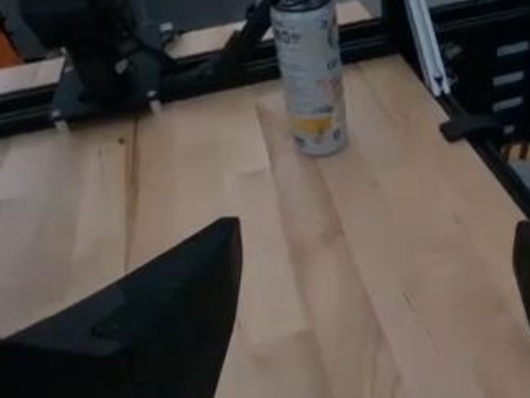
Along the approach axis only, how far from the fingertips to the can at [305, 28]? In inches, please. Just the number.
14.1
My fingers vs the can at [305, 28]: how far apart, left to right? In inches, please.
left 1.7
